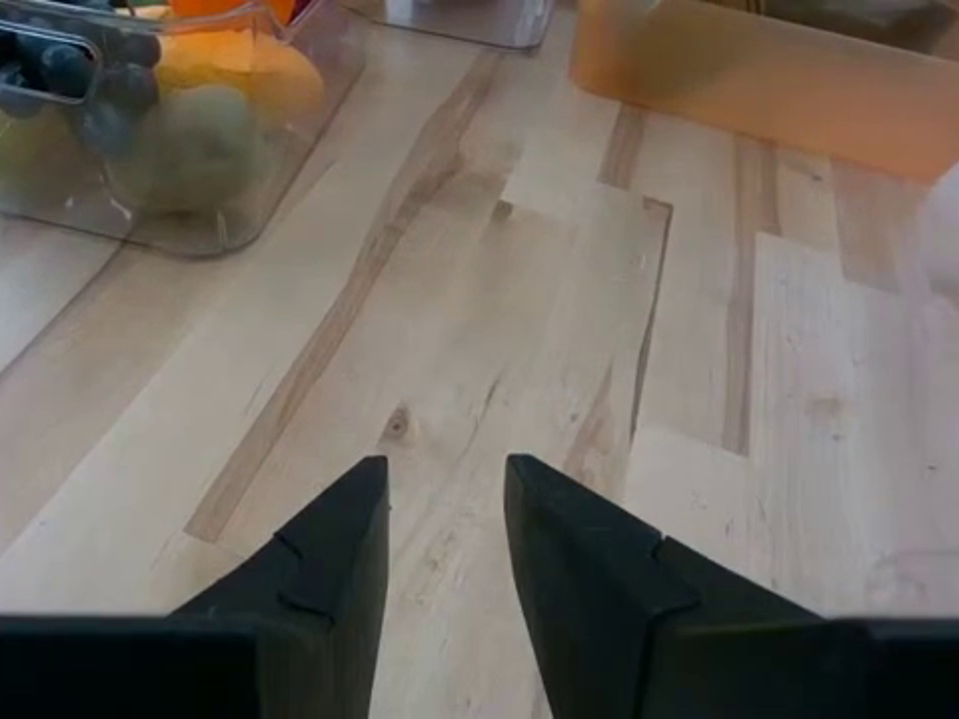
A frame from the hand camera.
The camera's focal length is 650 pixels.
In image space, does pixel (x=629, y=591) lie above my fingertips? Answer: no
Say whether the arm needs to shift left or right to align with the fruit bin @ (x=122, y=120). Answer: left
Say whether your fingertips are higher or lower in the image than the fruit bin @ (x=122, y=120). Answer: lower
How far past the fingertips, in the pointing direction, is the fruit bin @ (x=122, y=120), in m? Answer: 0.161 m
